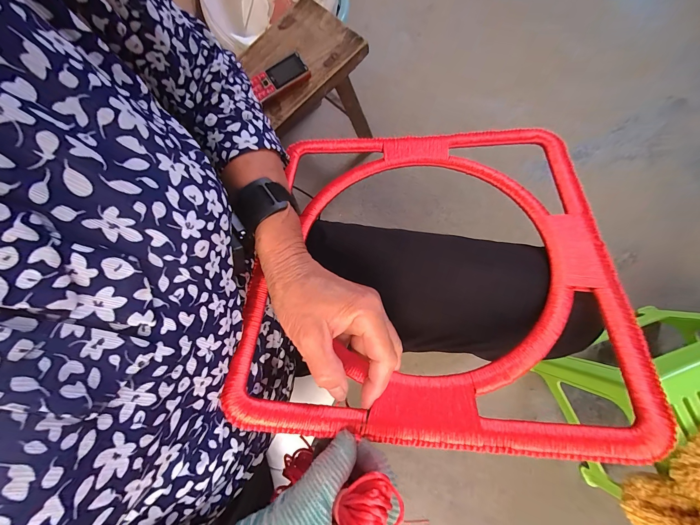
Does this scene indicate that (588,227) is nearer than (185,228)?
No

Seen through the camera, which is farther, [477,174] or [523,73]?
[523,73]

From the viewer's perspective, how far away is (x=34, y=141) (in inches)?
4.83

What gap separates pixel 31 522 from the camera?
12.0 centimetres

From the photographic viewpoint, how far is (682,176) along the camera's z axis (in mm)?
763

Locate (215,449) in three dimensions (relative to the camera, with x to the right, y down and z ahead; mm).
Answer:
(-101, 140, 220)

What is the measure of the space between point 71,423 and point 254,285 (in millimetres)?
169

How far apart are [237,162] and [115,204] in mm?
135

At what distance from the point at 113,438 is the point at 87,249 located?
0.10 metres

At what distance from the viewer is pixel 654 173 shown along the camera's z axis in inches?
30.80

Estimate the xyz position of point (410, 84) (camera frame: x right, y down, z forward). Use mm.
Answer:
(271, -802, 1324)

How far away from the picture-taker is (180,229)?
0.17 m

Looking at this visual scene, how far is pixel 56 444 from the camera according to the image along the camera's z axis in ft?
0.42

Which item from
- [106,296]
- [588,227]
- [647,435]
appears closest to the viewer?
[106,296]

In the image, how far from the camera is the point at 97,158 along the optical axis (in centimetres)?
14.1

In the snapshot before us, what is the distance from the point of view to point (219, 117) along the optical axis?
10.55 inches

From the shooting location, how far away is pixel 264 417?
0.781ft

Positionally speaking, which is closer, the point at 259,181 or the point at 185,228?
the point at 185,228

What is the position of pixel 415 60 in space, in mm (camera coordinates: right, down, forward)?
(262, -815, 1185)

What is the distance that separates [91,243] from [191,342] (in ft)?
0.26

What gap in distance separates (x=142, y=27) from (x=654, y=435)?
447 mm

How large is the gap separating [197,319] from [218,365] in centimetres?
4.6

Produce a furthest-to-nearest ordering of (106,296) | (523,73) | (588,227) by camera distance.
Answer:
(523,73)
(588,227)
(106,296)
